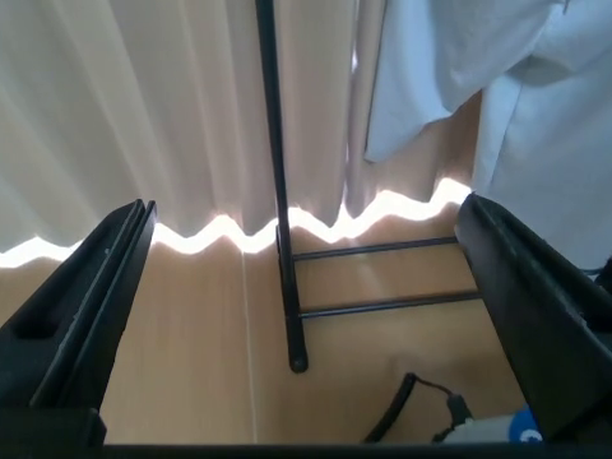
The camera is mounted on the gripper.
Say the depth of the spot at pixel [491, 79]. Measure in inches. The depth is 22.6 in.
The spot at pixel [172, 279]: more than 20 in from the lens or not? Yes
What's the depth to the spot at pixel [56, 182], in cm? Roughly 81.3 cm.
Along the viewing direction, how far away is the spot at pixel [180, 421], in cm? The camera is 80.7 cm from the spot at pixel [180, 421].
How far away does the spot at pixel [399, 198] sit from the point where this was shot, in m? Its depth is about 1.045 m.
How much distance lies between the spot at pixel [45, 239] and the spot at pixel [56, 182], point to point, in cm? Roughly 22.4 cm in a straight line.
